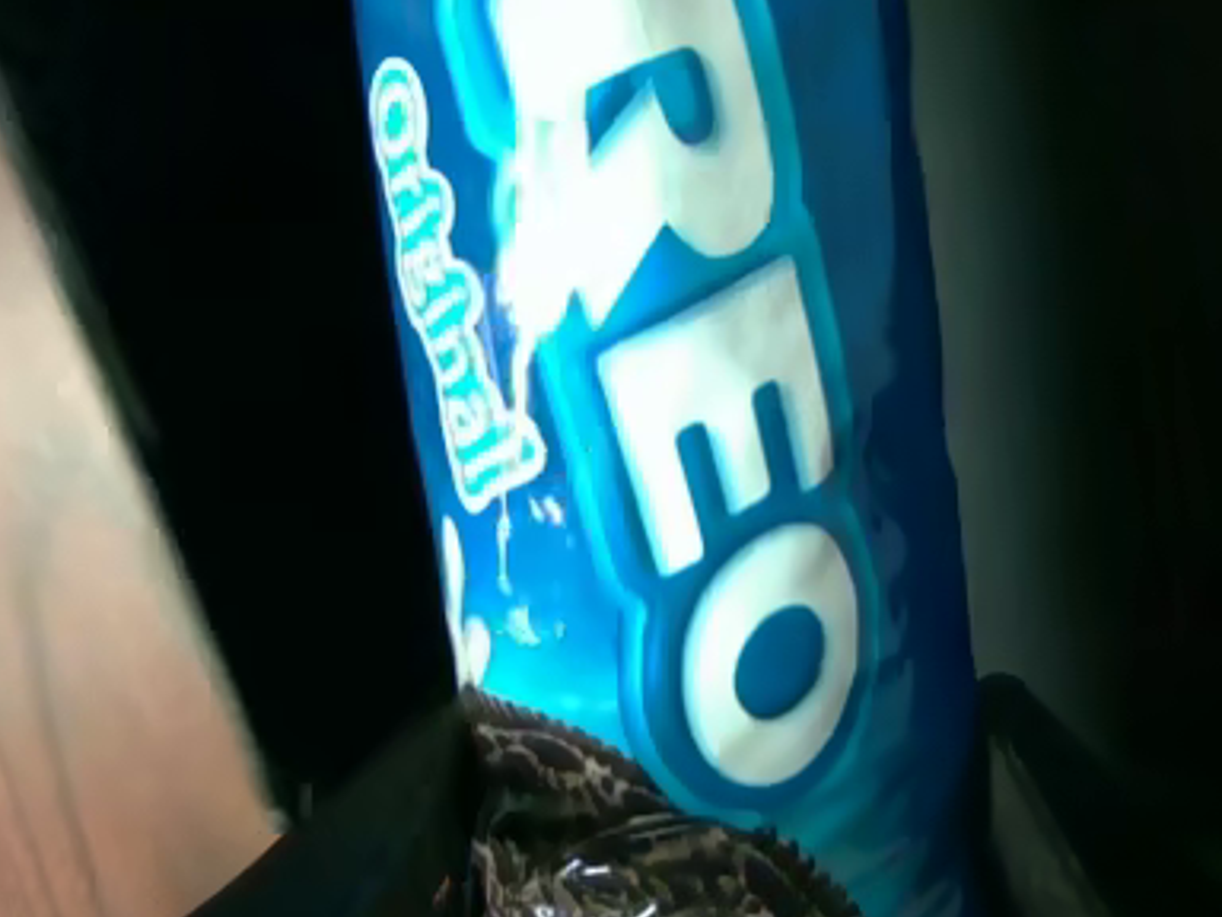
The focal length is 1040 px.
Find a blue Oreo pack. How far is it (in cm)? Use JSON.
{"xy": [631, 1], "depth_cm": 6.5}
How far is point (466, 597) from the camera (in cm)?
7.2
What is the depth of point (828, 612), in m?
0.07
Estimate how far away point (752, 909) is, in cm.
6.8
